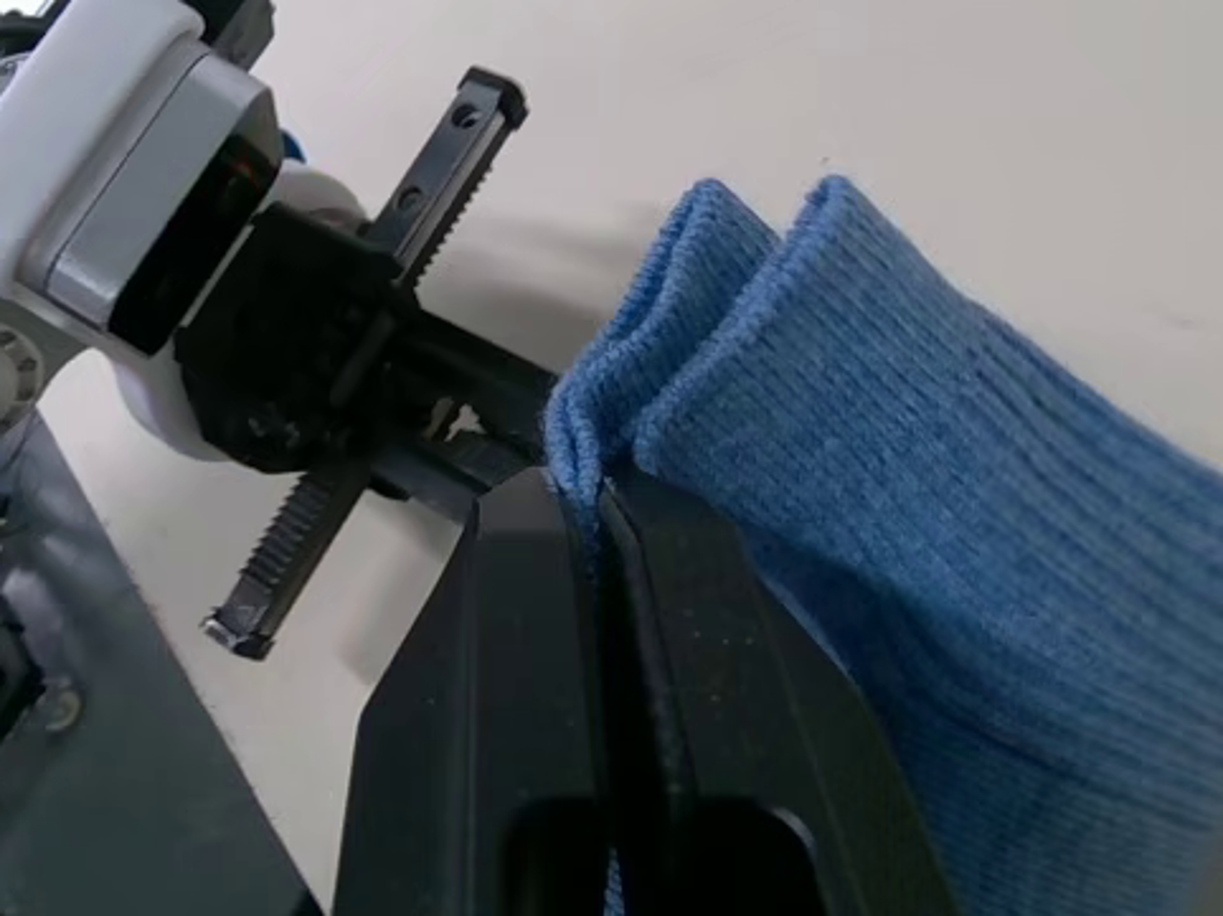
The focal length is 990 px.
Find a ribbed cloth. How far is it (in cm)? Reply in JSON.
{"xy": [1054, 602], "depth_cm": 10.0}
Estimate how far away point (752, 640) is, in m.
0.07
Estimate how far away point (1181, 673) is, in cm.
10.1
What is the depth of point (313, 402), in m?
0.17
